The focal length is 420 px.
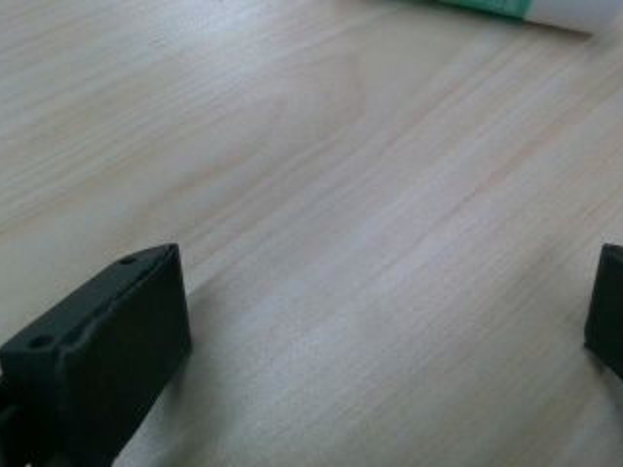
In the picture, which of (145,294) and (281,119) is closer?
(145,294)

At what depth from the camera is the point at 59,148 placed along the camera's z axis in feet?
0.45

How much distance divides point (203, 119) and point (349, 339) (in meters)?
0.08

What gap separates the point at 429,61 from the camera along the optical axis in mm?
143

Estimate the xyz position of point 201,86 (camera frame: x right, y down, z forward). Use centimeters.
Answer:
(-3.6, -4.9, 14.4)

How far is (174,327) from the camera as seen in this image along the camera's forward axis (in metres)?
0.08

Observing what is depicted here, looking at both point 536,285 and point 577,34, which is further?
point 577,34

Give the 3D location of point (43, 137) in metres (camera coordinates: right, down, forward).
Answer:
(-0.083, -0.030, 0.138)

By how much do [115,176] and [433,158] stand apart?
0.311ft

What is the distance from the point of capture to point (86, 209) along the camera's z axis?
125 mm

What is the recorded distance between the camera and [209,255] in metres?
0.12

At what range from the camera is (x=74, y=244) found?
120 millimetres

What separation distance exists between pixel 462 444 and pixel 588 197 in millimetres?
78

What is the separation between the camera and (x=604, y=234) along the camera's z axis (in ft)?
0.36

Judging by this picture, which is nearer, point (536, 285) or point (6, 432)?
point (6, 432)

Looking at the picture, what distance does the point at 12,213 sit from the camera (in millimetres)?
126

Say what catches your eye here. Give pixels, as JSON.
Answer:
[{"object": "glue stick", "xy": [524, 6]}]

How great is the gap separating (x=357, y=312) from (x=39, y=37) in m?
0.15
